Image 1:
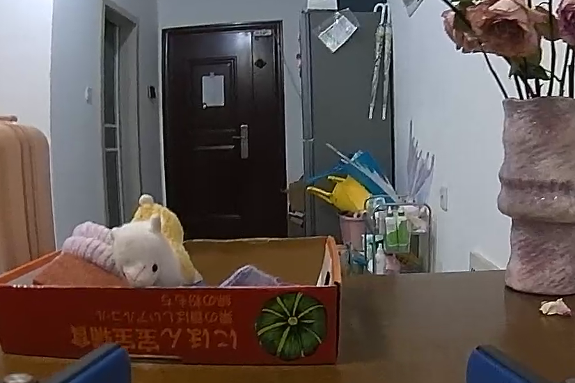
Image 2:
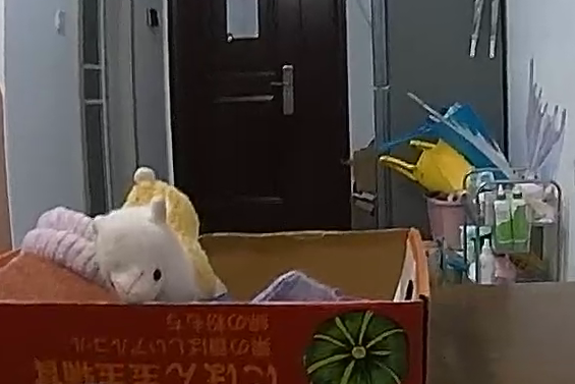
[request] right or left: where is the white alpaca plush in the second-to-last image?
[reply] left
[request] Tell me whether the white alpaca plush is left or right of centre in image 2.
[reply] left
